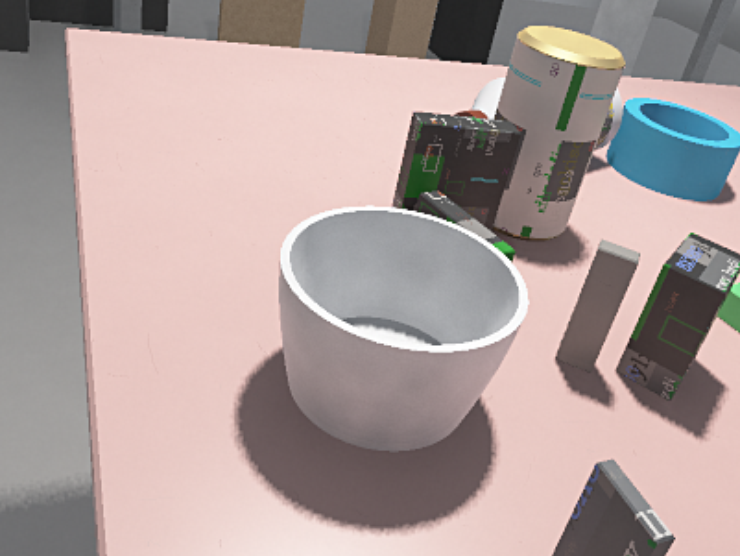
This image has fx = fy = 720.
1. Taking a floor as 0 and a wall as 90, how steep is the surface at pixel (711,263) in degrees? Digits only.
0
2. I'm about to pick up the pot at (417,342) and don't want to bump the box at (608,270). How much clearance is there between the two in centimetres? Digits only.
4.4
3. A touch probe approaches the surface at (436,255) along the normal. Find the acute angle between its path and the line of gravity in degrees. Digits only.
83
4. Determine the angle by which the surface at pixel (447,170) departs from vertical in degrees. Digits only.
0
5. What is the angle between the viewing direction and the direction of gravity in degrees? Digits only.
57
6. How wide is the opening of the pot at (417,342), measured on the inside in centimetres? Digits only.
9.3
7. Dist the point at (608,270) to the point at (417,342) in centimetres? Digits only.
9.4
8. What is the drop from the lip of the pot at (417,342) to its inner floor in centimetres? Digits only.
5.4
